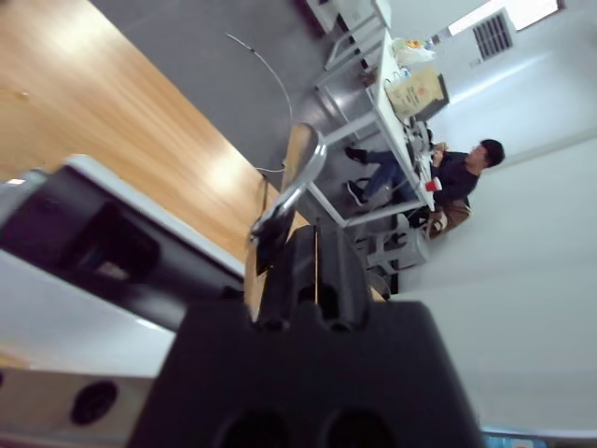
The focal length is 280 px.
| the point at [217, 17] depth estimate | 181.0 cm |
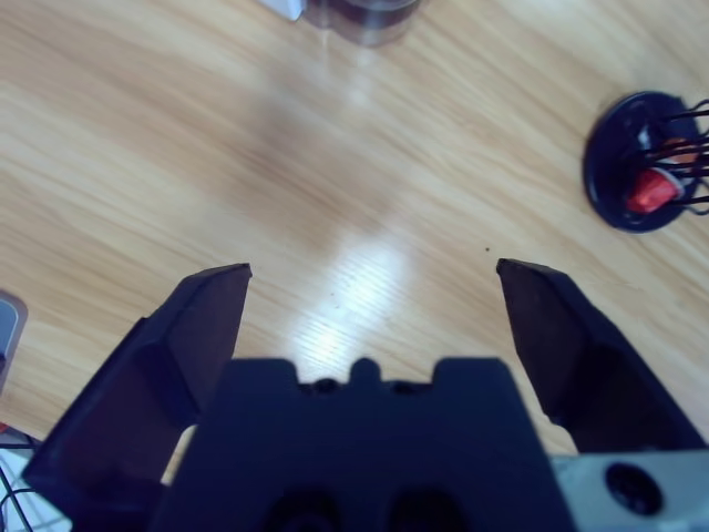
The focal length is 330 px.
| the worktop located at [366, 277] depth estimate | 26.3 cm |
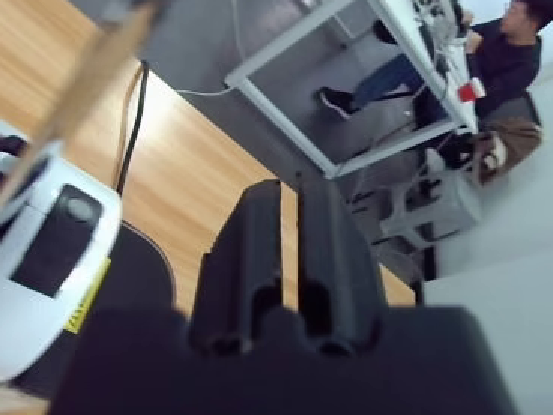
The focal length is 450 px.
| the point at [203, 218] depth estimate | 55.3 cm |
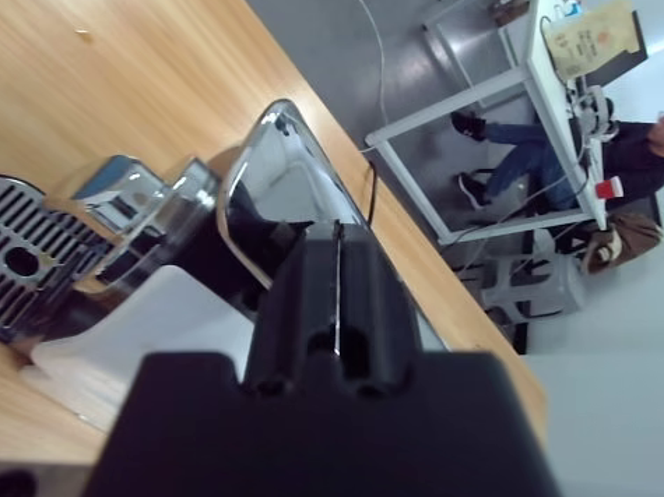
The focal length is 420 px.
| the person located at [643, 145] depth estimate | 182.9 cm |
